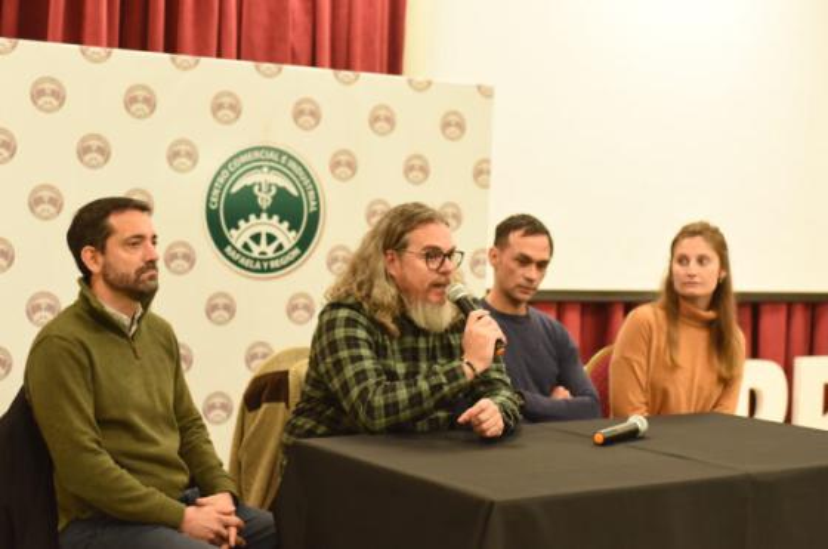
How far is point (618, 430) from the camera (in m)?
2.72
